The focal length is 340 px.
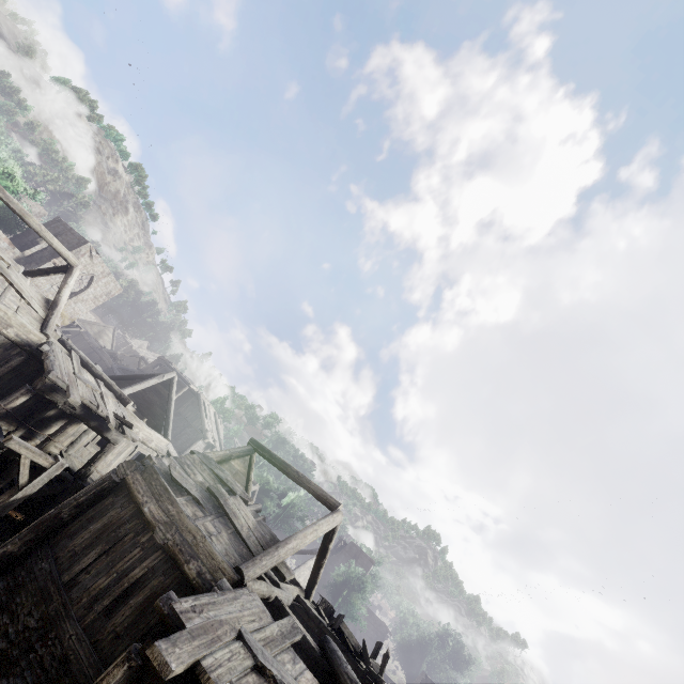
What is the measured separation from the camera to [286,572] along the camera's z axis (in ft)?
30.5

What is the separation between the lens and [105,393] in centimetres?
1557

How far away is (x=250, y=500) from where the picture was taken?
1105 centimetres

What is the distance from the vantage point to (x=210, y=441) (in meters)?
39.2

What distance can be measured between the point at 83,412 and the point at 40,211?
157 feet

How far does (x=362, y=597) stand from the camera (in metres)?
36.8

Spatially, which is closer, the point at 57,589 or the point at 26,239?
the point at 57,589

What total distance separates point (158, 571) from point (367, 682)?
8.28m

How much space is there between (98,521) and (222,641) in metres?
5.69

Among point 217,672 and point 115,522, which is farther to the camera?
point 115,522

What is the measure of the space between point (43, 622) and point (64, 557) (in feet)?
4.28

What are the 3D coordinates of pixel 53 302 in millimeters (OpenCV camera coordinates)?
(-12771, -1730, 15164)

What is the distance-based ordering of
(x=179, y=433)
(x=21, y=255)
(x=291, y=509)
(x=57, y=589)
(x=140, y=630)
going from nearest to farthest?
(x=140, y=630)
(x=57, y=589)
(x=21, y=255)
(x=179, y=433)
(x=291, y=509)

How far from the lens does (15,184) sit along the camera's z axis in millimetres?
30141

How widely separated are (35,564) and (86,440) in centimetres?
962

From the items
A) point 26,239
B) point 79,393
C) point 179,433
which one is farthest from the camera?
point 179,433

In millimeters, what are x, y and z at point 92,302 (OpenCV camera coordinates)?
(-24057, -3760, 32969)

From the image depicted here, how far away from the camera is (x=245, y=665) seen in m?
5.61

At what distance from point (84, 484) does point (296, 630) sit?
41.4 ft

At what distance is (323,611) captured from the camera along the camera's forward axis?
13625mm

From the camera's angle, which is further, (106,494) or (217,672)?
(106,494)

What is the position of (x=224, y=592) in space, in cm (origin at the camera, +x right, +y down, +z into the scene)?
(-243, 521, 711)

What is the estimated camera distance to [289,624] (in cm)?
758
